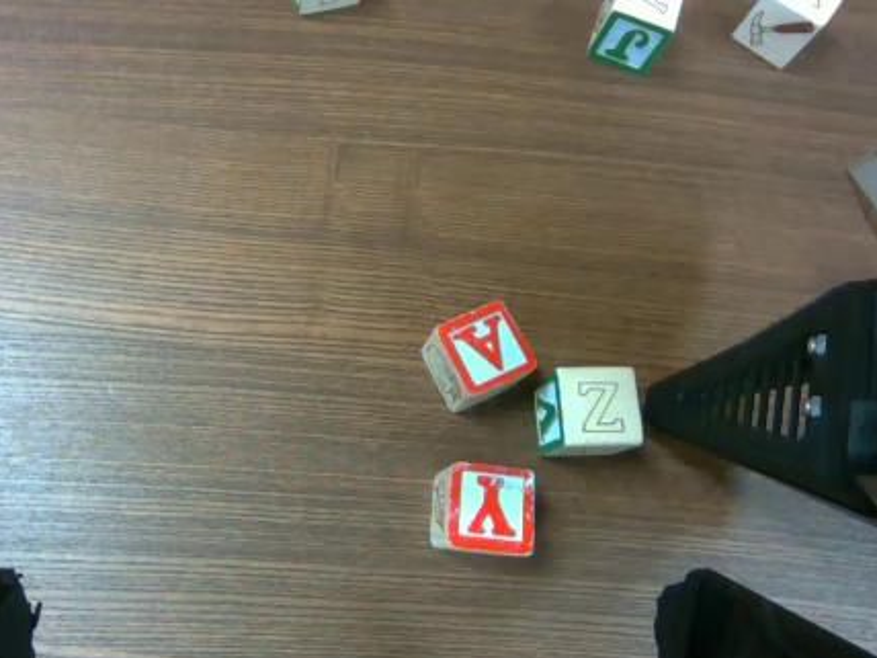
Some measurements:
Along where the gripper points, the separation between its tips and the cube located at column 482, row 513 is 4.4 in.
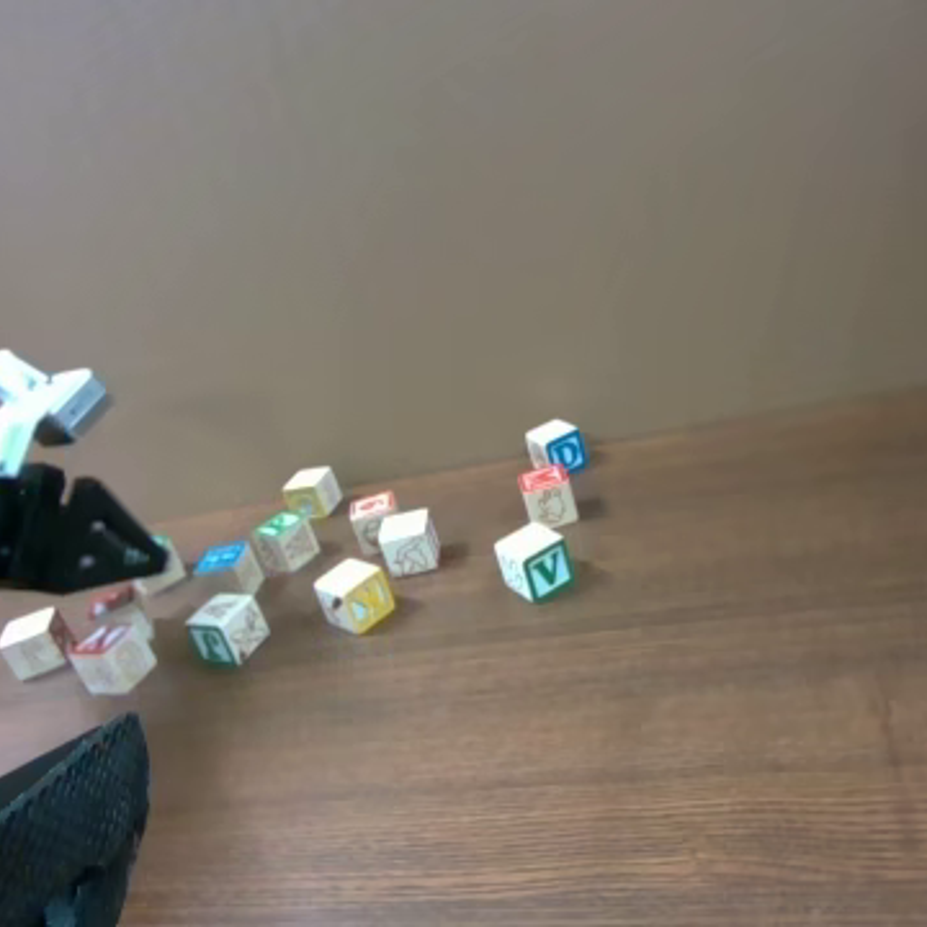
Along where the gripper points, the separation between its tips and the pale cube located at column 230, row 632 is 12.3 in.
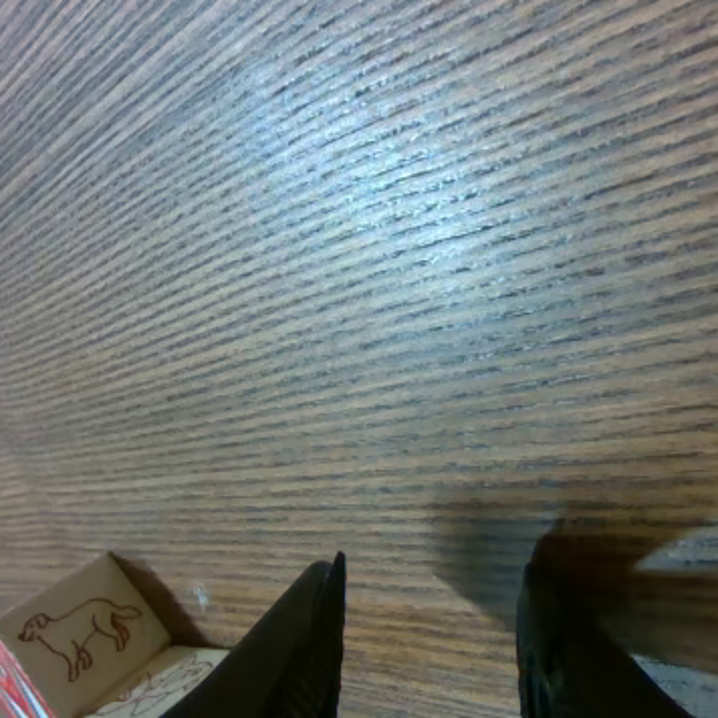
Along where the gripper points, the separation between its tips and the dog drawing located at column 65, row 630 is 1.5 in.
